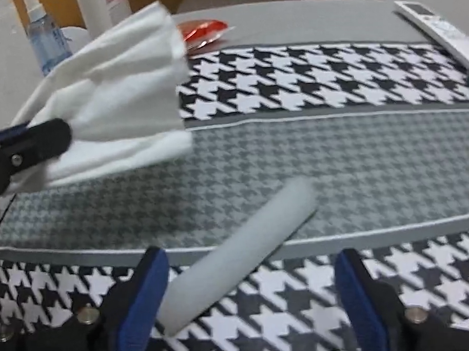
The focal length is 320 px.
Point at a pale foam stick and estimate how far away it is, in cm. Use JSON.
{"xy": [206, 282], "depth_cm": 14.5}
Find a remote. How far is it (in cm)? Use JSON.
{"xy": [468, 53], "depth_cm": 26.7}
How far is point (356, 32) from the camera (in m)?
0.340
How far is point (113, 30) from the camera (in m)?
0.129
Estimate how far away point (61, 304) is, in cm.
14.9
